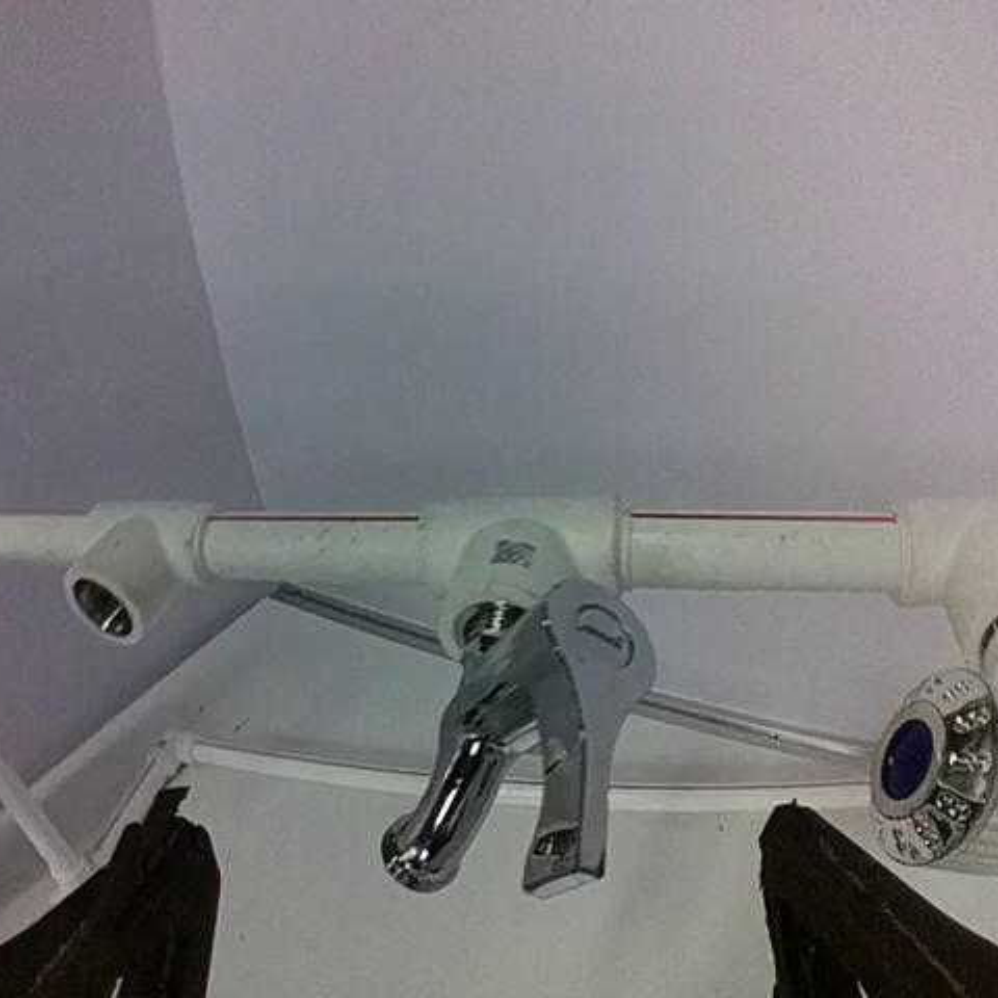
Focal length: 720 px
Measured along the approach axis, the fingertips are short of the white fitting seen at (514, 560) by 0.116 m.
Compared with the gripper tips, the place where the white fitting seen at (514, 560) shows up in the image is higher.
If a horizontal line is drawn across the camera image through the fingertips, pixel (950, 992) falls below it.
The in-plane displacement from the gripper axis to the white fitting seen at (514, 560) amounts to 0.007 m to the right and 0.020 m down.
